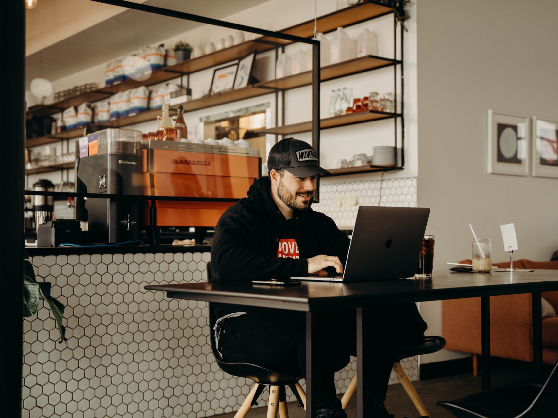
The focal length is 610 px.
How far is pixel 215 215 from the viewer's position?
3.12m

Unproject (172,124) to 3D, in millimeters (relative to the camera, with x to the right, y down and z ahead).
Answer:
(-543, -431, 3136)

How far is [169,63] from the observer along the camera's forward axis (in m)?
4.34

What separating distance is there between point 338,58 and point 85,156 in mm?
2009

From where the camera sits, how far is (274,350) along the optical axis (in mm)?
1839

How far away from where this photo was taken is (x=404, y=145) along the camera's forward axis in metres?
3.96

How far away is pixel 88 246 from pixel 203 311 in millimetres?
632

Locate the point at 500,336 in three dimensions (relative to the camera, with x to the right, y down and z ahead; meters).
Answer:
(1.32, 0.76, 3.64)

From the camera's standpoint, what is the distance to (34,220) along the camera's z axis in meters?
3.32

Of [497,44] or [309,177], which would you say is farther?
[497,44]

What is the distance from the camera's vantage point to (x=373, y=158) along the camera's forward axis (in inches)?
156

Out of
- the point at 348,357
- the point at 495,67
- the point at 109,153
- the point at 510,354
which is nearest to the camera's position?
the point at 348,357

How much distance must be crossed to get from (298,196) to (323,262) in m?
0.43

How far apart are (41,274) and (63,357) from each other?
0.36 m

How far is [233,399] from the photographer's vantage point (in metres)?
3.01

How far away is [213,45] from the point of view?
13.5 ft

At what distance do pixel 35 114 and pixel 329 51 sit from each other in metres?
2.01

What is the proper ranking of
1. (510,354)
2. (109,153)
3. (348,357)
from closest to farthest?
(348,357)
(109,153)
(510,354)

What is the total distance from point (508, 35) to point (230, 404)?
3.29 meters

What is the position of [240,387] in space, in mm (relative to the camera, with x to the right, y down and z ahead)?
(-192, 883, 3033)

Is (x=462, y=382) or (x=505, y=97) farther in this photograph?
(x=505, y=97)

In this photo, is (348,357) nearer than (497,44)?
Yes

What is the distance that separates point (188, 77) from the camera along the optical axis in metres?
4.27
